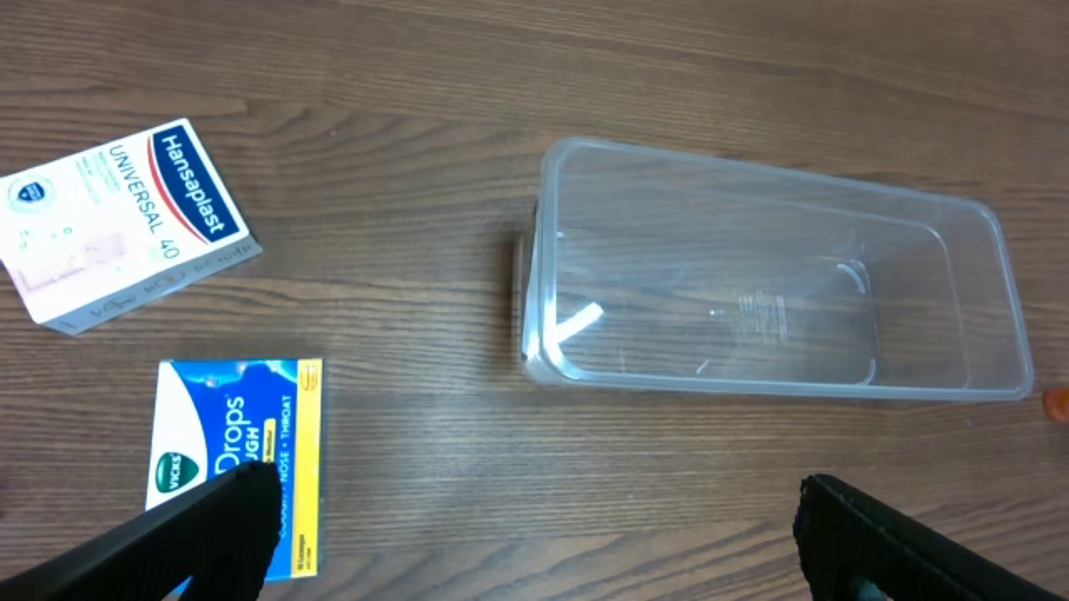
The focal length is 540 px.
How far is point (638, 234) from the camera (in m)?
0.395
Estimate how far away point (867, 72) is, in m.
0.511
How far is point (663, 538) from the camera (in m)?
0.350
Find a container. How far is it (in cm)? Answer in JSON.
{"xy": [729, 276], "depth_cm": 41.3}
